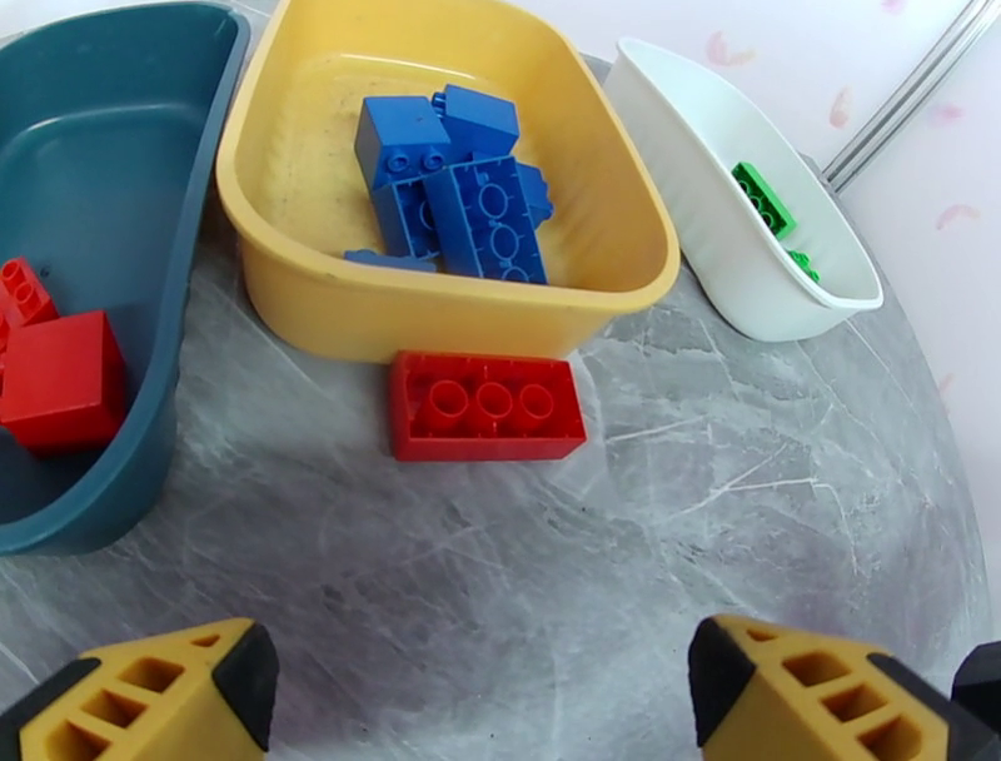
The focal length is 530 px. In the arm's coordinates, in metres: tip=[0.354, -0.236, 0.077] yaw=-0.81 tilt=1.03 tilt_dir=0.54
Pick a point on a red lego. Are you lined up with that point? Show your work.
Red lego: at (486, 404)
Going straight down, the gripper lands at: (411, 652)
Error right in the image ~ 0.018 m
Error up in the image ~ 0.082 m
Image right, in the arm's axes = (cos(yaw), sin(yaw)) = (cos(-0.81), sin(-0.81)) = (0.689, -0.724)
Image up, in the arm's axes = (-sin(yaw), cos(yaw)) = (0.724, 0.689)
Move = error right * image right + error up * image up = 0.018 * (0.689, -0.724) + 0.082 * (0.724, 0.689) = (0.072, 0.043) m
Goal = tip + move = (0.354, -0.236) + (0.072, 0.043) = (0.426, -0.193) m
Length of the move = sqrt(0.072**2 + 0.043**2) = 0.084 m
Lined up (within 0.02 m)? 0.084 >= 0.02, so no
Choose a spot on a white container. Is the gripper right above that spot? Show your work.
White container: at (751, 296)
Going straight down, the gripper lands at: (411, 652)
Error right in the image ~ 0.164 m
Error up in the image ~ 0.167 m
Image right, in the arm's axes = (cos(yaw), sin(yaw)) = (cos(-0.81), sin(-0.81)) = (0.689, -0.724)
Image up, in the arm's axes = (-sin(yaw), cos(yaw)) = (0.724, 0.689)
Move = error right * image right + error up * image up = 0.164 * (0.689, -0.724) + 0.167 * (0.724, 0.689) = (0.234, -0.004) m
Goal = tip + move = (0.354, -0.236) + (0.234, -0.004) = (0.588, -0.240) m
Length of the move = sqrt(0.234**2 + (-0.004)**2) = 0.234 m
Lined up (within 0.02 m)? 0.234 >= 0.02, so no
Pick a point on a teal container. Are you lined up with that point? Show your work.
Teal container: at (125, 189)
Going straight down, the gripper lands at: (411, 652)
Error right in the image ~ -0.150 m
Error up in the image ~ 0.163 m
Image right, in the arm's axes = (cos(yaw), sin(yaw)) = (cos(-0.81), sin(-0.81)) = (0.689, -0.724)
Image up, in the arm's axes = (-sin(yaw), cos(yaw)) = (0.724, 0.689)
Move = error right * image right + error up * image up = -0.150 * (0.689, -0.724) + 0.163 * (0.724, 0.689) = (0.015, 0.221) m
Goal = tip + move = (0.354, -0.236) + (0.015, 0.221) = (0.369, -0.015) m
Length of the move = sqrt(0.015**2 + 0.221**2) = 0.222 m
Lined up (within 0.02 m)? 0.222 >= 0.02, so no
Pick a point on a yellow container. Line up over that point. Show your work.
Yellow container: at (438, 314)
Going straight down, the gripper lands at: (411, 652)
Error right in the image ~ -0.009 m, ignoring height (the point only appears right of the landing spot because of the viewpoint)
Error up in the image ~ 0.092 m
Image right, in the arm's axes = (cos(yaw), sin(yaw)) = (cos(-0.81), sin(-0.81)) = (0.689, -0.724)
Image up, in the arm's axes = (-sin(yaw), cos(yaw)) = (0.724, 0.689)
Move = error right * image right + error up * image up = -0.009 * (0.689, -0.724) + 0.092 * (0.724, 0.689) = (0.060, 0.070) m
Goal = tip + move = (0.354, -0.236) + (0.060, 0.070) = (0.414, -0.166) m
Length of the move = sqrt(0.060**2 + 0.070**2) = 0.092 m
Lined up to begin with (within 0.02 m)? 0.092 >= 0.02, so no
